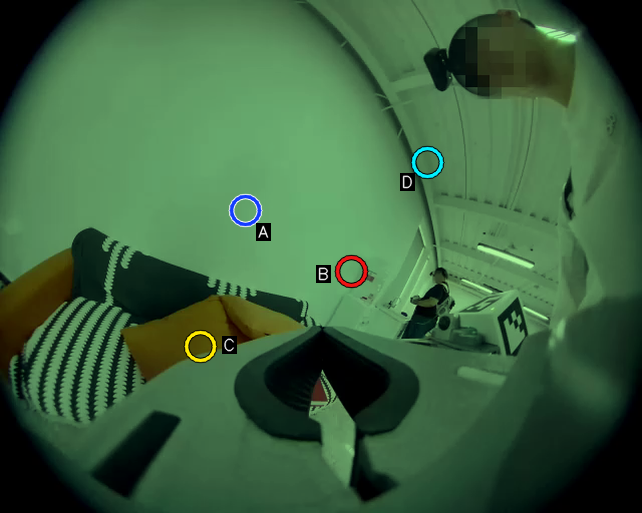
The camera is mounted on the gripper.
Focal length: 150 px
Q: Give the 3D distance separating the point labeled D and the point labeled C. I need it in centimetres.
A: 296 centimeters
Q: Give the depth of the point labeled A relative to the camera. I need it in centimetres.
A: 80 centimeters
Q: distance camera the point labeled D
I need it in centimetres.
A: 176 centimeters
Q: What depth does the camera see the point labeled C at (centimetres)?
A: 43 centimeters
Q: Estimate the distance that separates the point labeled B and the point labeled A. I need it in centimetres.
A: 118 centimeters
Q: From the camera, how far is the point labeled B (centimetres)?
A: 158 centimeters
